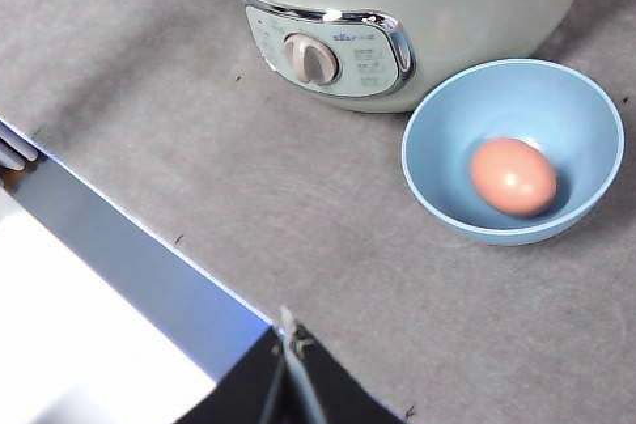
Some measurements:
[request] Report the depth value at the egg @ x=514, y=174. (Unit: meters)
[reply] 0.353 meters from the camera.
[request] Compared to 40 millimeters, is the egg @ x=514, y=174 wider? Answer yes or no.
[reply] yes
